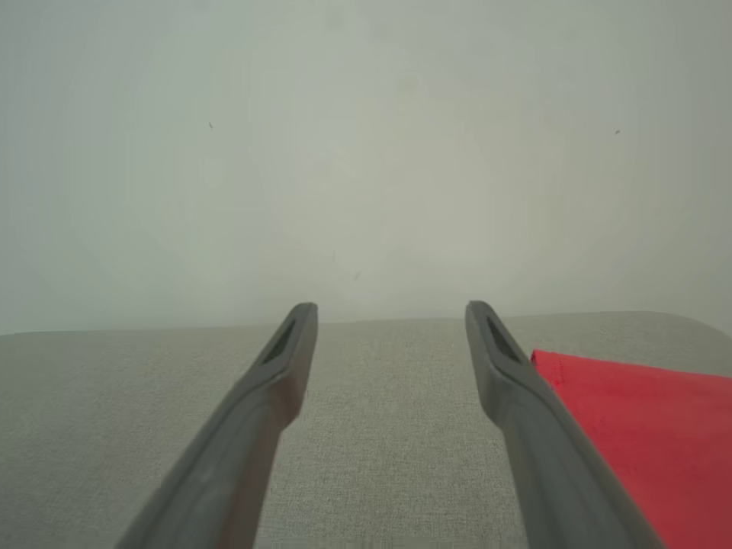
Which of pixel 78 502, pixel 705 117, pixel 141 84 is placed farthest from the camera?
pixel 141 84

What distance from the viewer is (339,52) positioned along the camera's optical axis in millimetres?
452

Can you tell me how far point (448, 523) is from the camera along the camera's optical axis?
216 millimetres

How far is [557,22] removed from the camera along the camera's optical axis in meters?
0.39

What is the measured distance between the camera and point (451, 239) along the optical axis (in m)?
0.52

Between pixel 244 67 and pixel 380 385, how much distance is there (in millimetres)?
422

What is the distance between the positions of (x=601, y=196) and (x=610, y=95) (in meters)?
0.12

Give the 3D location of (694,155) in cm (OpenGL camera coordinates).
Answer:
(40.1, 14.7, -41.3)

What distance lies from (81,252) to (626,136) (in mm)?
819

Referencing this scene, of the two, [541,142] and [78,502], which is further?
[541,142]

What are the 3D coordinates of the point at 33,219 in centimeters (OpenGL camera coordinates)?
(-53.7, 8.9, -63.8)

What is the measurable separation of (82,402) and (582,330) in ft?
1.60

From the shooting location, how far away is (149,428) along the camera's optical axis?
0.31 meters

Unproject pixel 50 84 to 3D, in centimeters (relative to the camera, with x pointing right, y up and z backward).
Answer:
(-43.8, 26.5, -54.1)

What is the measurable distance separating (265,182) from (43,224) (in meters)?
0.40

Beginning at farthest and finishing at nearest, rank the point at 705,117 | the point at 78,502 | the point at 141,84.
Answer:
the point at 141,84 > the point at 705,117 > the point at 78,502

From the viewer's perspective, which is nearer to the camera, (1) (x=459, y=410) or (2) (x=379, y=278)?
(1) (x=459, y=410)

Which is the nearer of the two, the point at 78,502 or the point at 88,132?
the point at 78,502

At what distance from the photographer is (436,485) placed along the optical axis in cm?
23.8

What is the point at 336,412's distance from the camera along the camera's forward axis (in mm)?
304

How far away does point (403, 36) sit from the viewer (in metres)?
0.43

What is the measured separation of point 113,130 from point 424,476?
0.60m

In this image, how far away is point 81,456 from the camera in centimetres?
29.3
